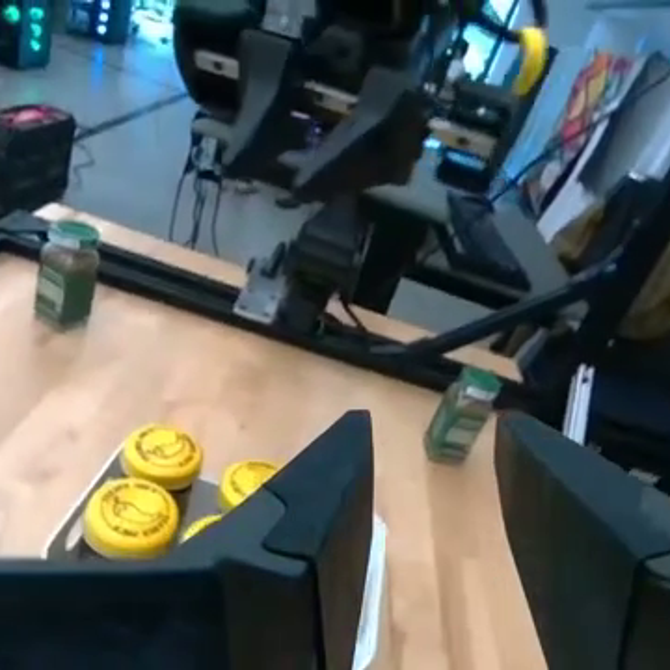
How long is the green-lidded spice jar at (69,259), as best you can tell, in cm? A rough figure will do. 11 cm or so.
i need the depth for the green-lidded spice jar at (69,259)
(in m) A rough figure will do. It's 0.59 m away.
